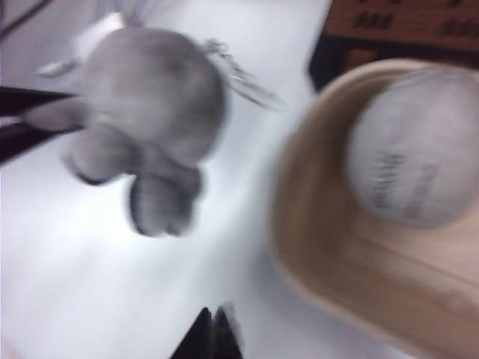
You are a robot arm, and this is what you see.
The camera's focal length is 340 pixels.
<question>Give the lateral move that would center the gripper on the beige bowl at [401, 282].
A. right 89 mm B. left 89 mm</question>
<answer>A. right 89 mm</answer>
<question>If I'm looking through this camera, how far away is the beige bowl at [401, 282]?
A. 289 mm B. 474 mm C. 177 mm D. 777 mm</question>
<answer>C. 177 mm</answer>
